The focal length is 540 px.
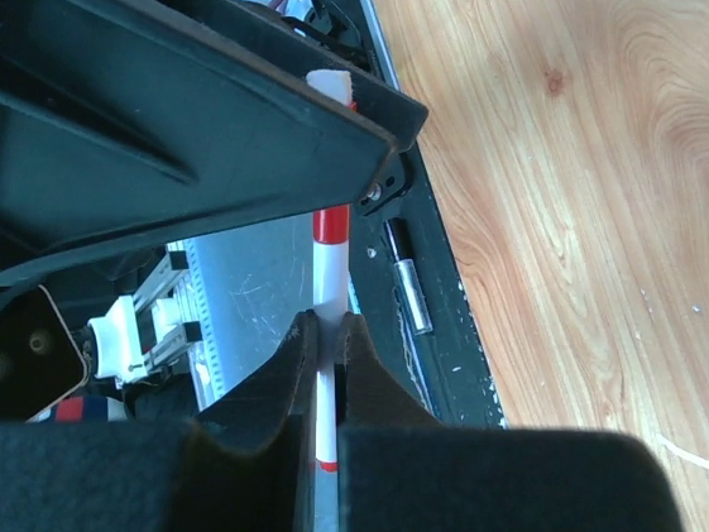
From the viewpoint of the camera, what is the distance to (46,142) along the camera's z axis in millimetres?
102

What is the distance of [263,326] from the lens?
2.064ft

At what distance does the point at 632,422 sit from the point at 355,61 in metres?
0.32

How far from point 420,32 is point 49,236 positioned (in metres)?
0.34

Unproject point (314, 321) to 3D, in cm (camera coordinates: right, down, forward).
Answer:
(-1.0, 1.3, 13.1)

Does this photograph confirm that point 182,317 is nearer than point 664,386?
No

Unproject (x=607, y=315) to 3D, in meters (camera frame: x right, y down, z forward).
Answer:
(0.138, 0.027, 0.295)

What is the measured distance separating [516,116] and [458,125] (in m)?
0.05

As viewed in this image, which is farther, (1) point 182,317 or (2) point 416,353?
(1) point 182,317

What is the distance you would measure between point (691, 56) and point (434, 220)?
0.19m

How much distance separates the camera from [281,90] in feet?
0.30

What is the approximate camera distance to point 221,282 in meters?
0.72

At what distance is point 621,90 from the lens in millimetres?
277

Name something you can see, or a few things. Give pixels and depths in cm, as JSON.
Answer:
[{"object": "pen", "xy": [331, 267], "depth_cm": 13.7}]

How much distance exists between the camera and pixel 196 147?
98mm

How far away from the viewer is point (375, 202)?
43.5cm

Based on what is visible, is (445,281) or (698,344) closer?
(698,344)

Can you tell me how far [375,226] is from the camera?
441 millimetres
